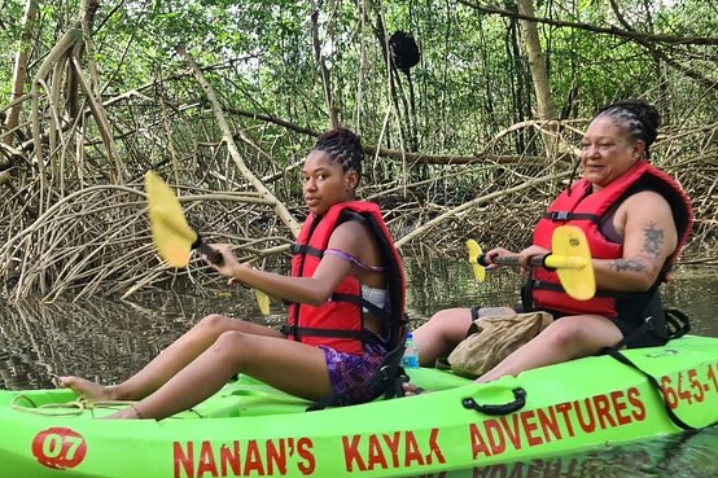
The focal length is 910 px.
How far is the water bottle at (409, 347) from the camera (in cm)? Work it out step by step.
Edges: (407, 333), (411, 368)
Real size ≈ 12.1 cm
Size in pixels = √((411 − 407)² + (368 − 333)²) = 35 px
Depth = focal length × real size / size in pixels = 910 × 12.1 / 35 = 314.6 cm
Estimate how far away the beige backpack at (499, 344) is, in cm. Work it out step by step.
Edges: (454, 374), (538, 311)
Real size ≈ 33.2 cm
Size in pixels = √((538 − 454)² + (374 − 311)²) = 105 px
Depth = focal length × real size / size in pixels = 910 × 33.2 / 105 = 287.7 cm
